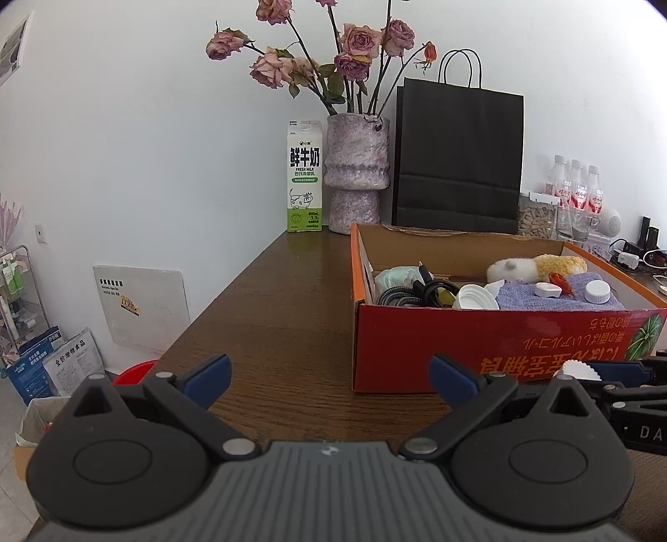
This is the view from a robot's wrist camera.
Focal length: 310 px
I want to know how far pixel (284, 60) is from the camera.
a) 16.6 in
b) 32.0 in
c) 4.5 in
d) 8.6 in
a
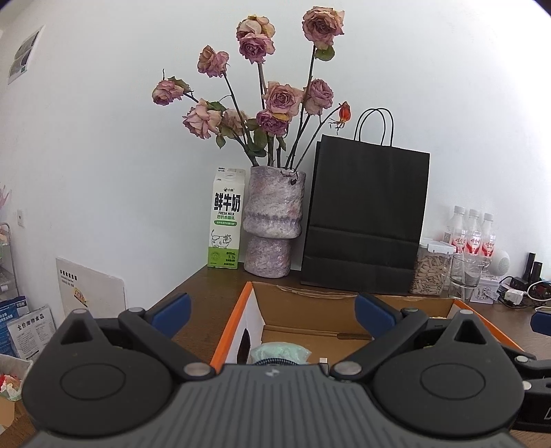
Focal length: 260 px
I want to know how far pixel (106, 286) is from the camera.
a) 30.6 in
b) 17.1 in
a
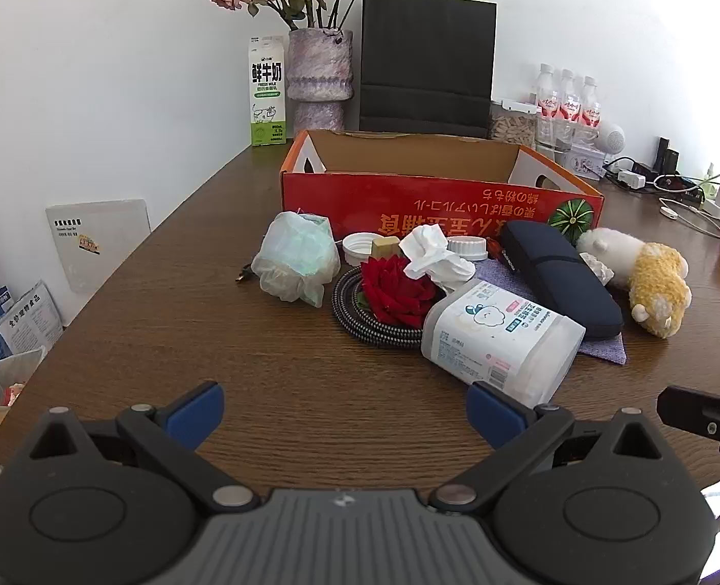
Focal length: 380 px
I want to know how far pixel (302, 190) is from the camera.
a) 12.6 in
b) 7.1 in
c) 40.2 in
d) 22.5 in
a
